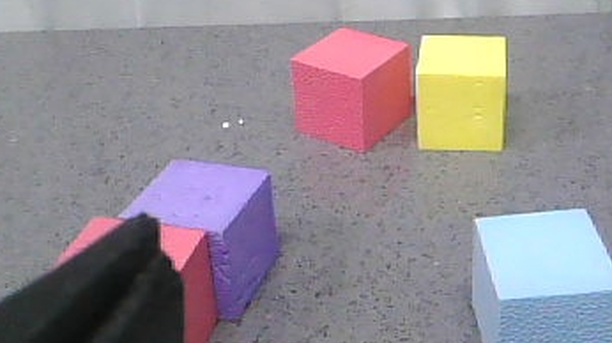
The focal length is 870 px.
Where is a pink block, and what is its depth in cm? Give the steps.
Position in the image: (352, 75)
Opposite edges: (351, 30), (351, 147)
Size in the image = 147 - 30 = 117 px
Actual size ≈ 8.6 cm
Depth = focal length * actual size / size in the image = 870 * 8.6 / 117 = 63.9 cm
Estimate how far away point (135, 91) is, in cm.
69.0
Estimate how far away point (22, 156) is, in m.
0.61
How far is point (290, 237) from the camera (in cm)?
52.5
